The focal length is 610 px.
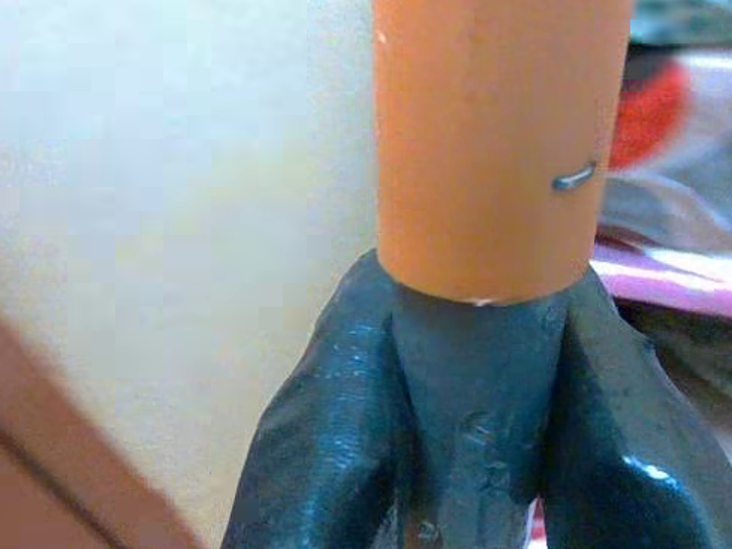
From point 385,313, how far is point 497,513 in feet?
0.092

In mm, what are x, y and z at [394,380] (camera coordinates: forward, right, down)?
(68, 3, 12)

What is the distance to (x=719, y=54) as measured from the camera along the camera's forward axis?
19.96 inches

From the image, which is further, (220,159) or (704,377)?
(704,377)

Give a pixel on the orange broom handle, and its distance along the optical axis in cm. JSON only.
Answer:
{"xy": [500, 78], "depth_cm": 5.2}

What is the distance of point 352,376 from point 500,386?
0.016 m

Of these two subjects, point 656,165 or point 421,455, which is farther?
point 656,165

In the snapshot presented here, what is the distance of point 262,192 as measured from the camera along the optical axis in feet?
1.640

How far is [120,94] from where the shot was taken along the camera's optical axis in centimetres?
37.8

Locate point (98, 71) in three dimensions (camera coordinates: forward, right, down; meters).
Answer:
(0.363, -0.155, -0.118)

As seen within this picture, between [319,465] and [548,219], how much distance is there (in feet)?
0.105

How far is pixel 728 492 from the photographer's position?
56 mm

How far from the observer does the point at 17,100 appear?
32.7cm

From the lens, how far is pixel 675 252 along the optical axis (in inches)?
25.06

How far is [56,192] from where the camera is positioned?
35.4 centimetres

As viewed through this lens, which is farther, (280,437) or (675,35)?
(675,35)

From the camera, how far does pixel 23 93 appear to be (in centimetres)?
32.9
